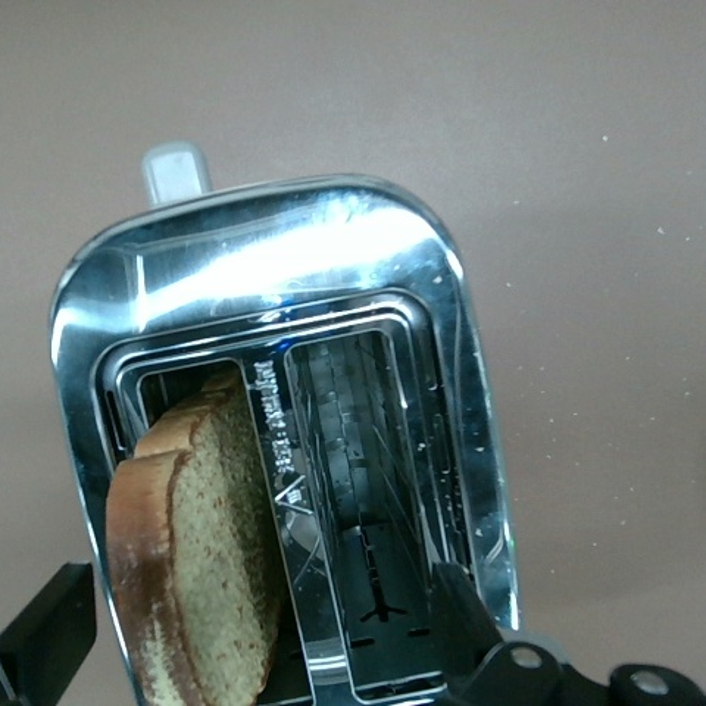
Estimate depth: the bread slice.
It's roughly 173 mm from the lens.
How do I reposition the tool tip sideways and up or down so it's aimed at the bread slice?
Shift it 22 mm left and 4 mm up.
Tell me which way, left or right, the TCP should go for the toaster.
It's right for the toaster.
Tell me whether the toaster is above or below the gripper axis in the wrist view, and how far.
Just 84 mm up.
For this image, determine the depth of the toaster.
Maybe 191 mm.
